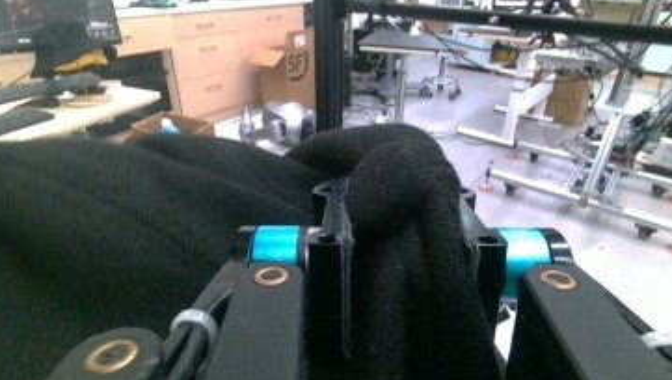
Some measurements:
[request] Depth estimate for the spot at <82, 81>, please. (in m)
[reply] 1.69
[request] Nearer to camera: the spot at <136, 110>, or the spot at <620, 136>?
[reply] spot at <136, 110>
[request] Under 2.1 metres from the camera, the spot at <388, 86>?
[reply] No.
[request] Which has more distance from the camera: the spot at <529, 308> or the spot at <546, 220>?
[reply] spot at <546, 220>
